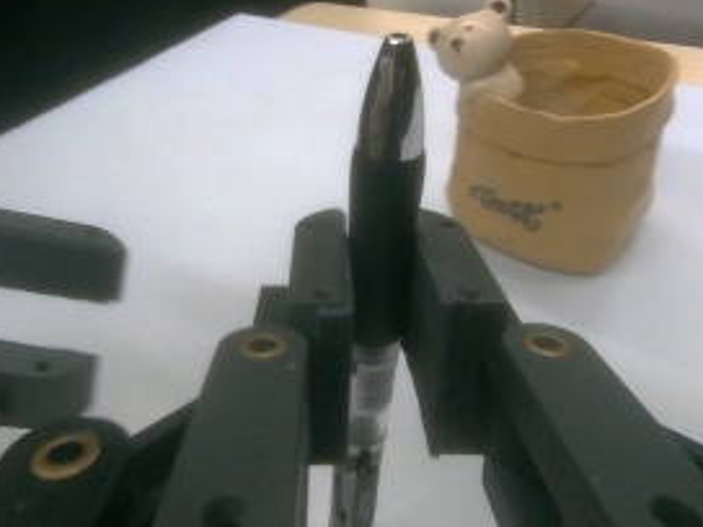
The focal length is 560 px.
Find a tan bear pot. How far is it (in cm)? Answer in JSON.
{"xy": [556, 148], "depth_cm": 19.6}
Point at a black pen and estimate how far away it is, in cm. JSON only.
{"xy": [388, 156], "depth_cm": 8.3}
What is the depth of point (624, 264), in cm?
23.3
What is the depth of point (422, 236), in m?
0.09
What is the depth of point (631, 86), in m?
0.22
